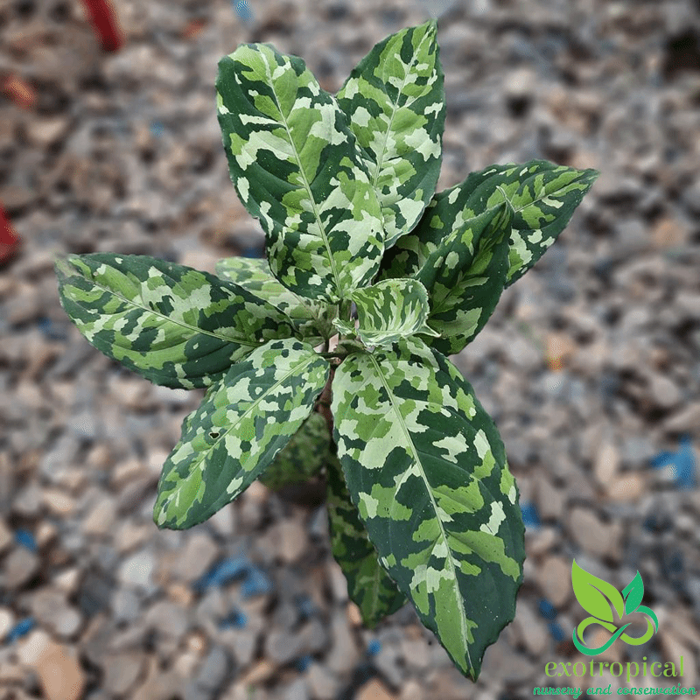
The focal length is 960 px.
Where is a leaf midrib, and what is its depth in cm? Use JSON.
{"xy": [433, 504], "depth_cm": 41.4}
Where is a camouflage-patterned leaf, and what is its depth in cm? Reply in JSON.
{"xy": [431, 493], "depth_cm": 41.5}
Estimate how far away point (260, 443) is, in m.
0.417
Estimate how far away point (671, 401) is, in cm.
75.3
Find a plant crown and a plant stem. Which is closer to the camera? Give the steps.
Plant crown: pixel (376, 310), depth: about 42.7 cm
Plant stem: pixel (326, 402), depth: about 50.9 cm
Depths: 42.7 < 50.9
Closer to the camera: plant crown
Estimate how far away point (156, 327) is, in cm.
44.5
